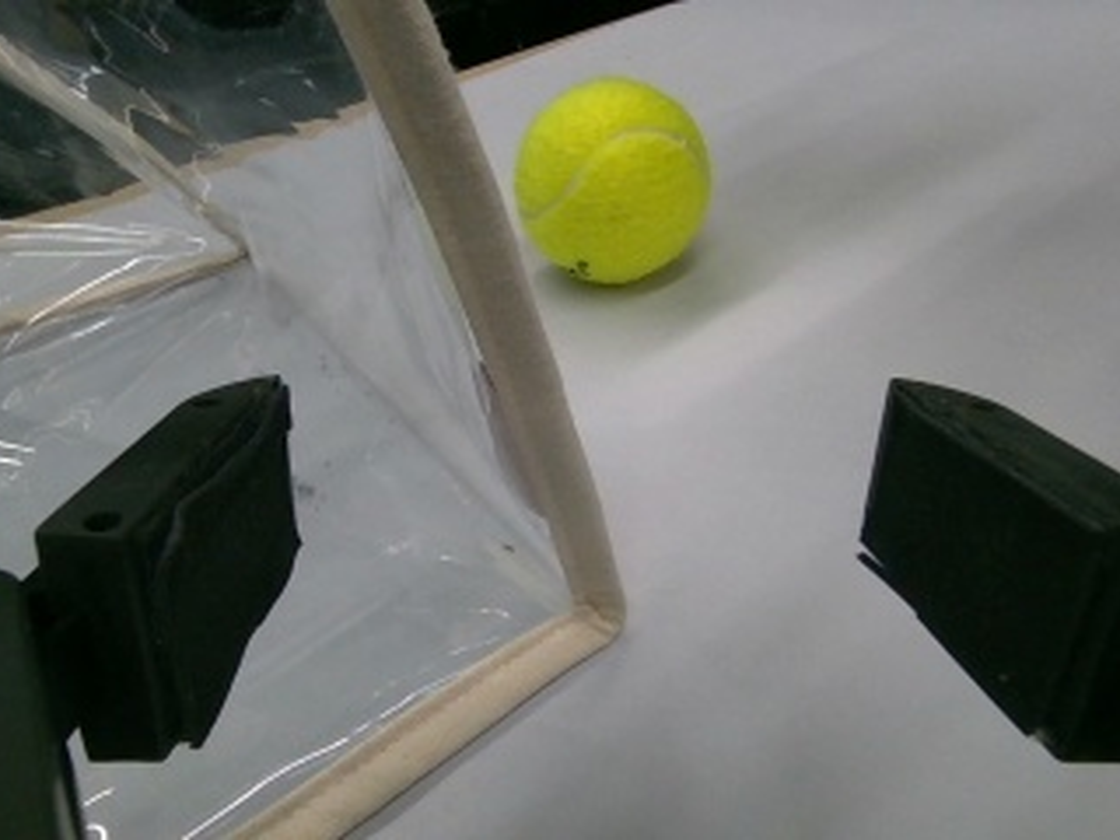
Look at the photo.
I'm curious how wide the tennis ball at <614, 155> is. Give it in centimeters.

6.3

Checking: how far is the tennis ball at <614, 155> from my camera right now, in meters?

0.232

